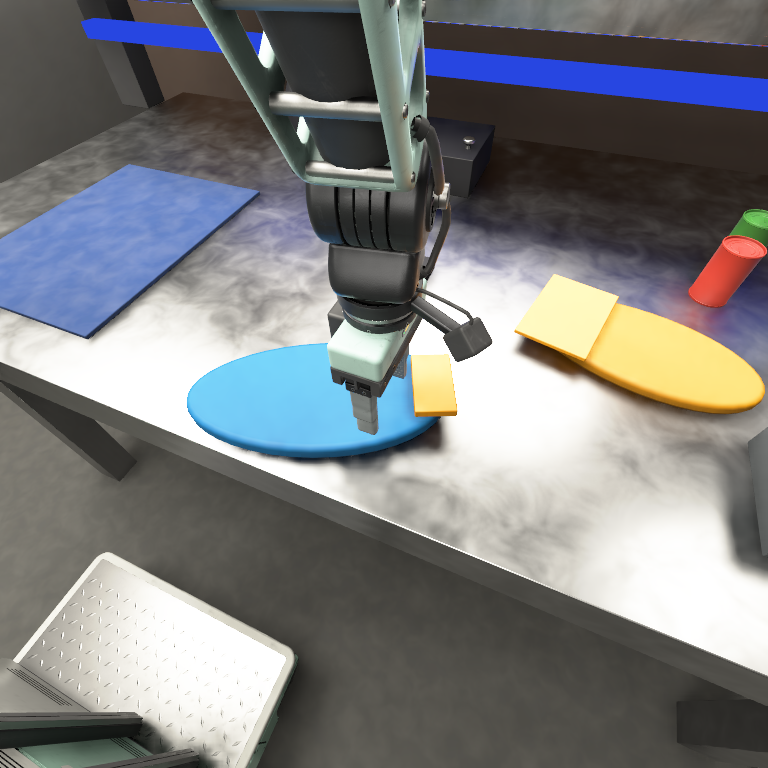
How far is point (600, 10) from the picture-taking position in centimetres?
62.0

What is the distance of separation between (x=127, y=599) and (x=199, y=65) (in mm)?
1969

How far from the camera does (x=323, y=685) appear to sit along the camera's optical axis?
3.289 feet

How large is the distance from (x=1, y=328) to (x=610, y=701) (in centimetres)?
143.4

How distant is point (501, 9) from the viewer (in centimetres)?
66.3

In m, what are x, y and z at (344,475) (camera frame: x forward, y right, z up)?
(0.474, -0.045, -0.105)

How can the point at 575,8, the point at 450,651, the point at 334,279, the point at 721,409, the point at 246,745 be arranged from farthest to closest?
1. the point at 450,651
2. the point at 246,745
3. the point at 575,8
4. the point at 721,409
5. the point at 334,279

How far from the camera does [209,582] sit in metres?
1.15

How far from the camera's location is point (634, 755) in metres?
0.91

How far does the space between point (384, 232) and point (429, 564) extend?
43.38 inches

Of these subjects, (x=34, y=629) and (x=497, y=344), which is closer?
(x=497, y=344)

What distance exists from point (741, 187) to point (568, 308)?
2.006 feet

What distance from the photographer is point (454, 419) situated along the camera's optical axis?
517 mm

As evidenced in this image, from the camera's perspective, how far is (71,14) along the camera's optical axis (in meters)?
1.52

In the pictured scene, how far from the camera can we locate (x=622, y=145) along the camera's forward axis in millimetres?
1344

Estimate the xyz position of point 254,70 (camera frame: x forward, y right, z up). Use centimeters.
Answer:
(15.8, -4.9, 11.9)

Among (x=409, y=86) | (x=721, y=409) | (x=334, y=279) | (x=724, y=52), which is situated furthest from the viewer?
(x=724, y=52)

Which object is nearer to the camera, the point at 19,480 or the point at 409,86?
the point at 409,86

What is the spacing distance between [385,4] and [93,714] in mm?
1026

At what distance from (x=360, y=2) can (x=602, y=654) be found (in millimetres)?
1320

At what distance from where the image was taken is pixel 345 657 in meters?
1.04

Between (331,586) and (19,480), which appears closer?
(331,586)

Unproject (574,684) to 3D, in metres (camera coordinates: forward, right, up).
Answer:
(0.994, 0.457, -0.720)
